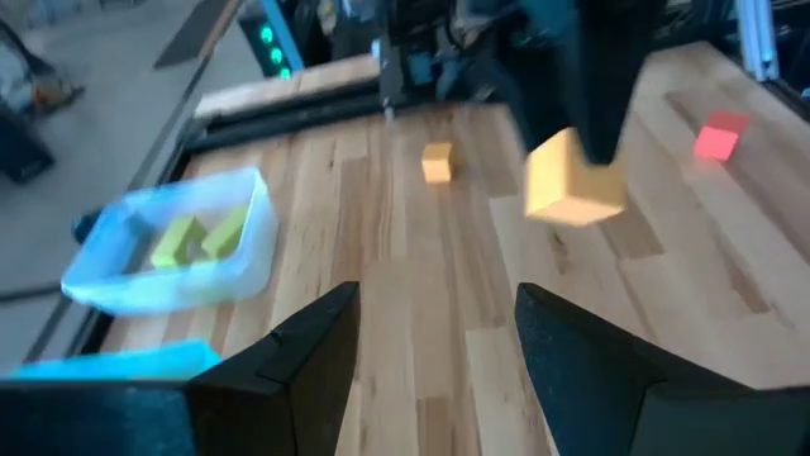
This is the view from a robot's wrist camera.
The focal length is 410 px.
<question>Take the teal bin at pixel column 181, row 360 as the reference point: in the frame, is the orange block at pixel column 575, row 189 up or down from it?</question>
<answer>Up</answer>
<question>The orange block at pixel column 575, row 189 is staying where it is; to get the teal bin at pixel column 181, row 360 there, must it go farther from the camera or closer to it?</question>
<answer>Closer</answer>
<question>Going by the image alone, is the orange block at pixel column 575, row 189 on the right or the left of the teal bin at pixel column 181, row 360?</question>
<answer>Right</answer>
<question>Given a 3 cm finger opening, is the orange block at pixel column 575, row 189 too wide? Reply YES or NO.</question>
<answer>YES</answer>
